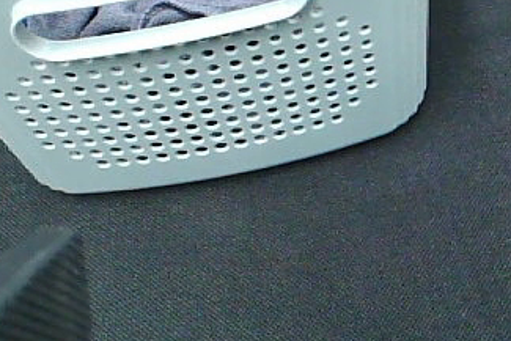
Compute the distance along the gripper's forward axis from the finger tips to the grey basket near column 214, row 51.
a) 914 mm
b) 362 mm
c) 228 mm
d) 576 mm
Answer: c
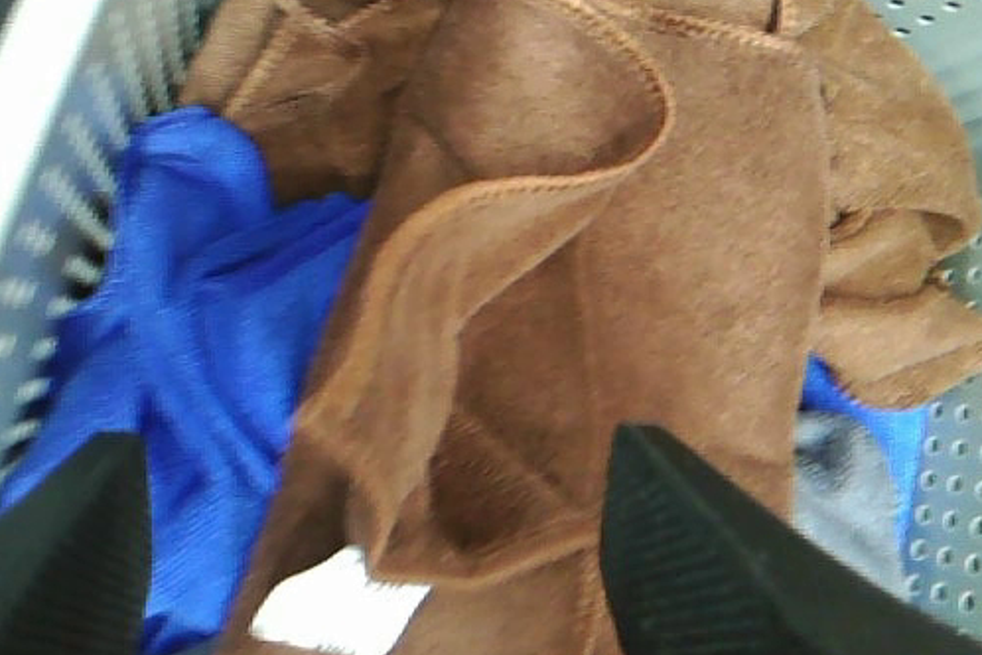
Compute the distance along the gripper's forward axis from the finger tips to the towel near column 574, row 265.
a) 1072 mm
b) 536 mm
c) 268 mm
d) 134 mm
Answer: d
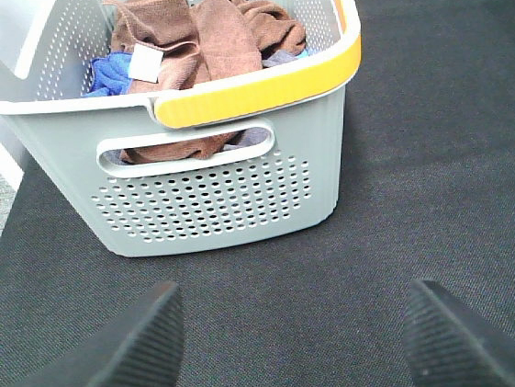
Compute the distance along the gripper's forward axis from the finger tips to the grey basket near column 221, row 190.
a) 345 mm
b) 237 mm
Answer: b
